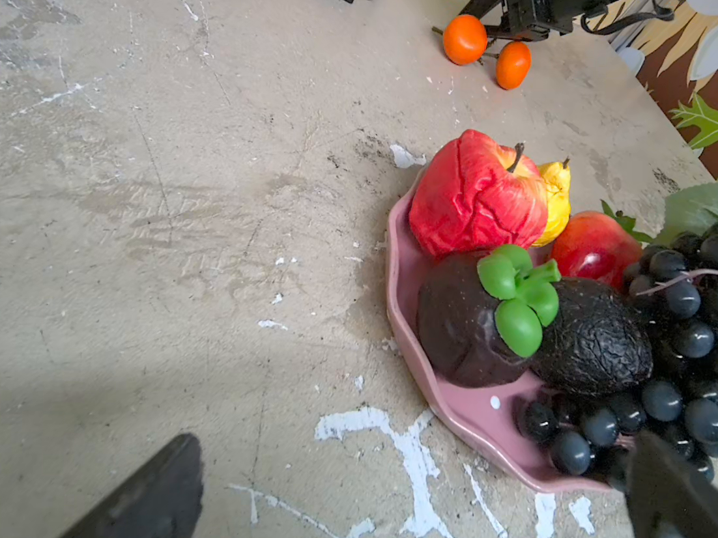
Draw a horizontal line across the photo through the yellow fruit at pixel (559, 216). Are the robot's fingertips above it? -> no
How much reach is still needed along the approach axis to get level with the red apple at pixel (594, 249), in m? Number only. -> 0.177
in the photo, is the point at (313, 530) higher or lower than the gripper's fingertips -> lower
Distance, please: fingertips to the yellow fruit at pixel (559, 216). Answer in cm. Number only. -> 21.4
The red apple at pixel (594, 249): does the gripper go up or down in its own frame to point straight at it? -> down
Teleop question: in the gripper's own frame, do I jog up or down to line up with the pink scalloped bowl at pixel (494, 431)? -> down
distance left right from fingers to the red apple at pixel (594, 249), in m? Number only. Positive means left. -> -0.114
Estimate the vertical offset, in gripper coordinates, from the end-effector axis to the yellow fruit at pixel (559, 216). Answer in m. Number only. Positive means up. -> -0.041
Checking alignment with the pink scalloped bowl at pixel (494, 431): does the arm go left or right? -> right
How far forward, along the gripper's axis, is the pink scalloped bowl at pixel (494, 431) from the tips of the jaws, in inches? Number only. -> 3.4
